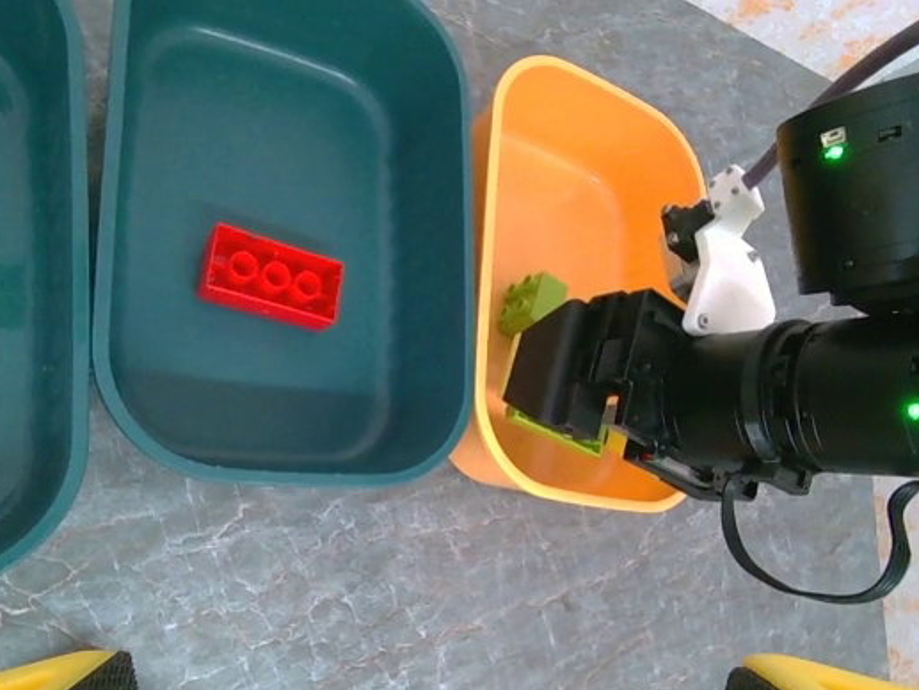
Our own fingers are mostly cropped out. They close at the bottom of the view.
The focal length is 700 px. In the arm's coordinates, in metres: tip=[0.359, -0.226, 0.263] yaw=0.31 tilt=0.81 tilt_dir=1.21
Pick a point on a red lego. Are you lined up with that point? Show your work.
Red lego: at (272, 272)
Spot straight below the gripper: (124, 585)
Offset right in the picture ≈ 0.056 m
Offset up in the picture ≈ 0.145 m
Picture right, in the arm's axes = (cos(yaw), sin(yaw)) = (cos(0.31), sin(0.31)) = (0.952, 0.305)
Picture up, in the arm's axes = (-sin(yaw), cos(yaw)) = (-0.305, 0.952)
Move = offset right × picture right + offset up × picture up = 0.056 × (0.952, 0.305) + 0.145 × (-0.305, 0.952) = (0.009, 0.155) m
Target = tip + move = (0.359, -0.226) + (0.009, 0.155) = (0.368, -0.071) m
Distance to move = √(0.009² + 0.155²) = 0.155 m
Lined up (within 0.02 m)? 0.155 ≥ 0.02, so no
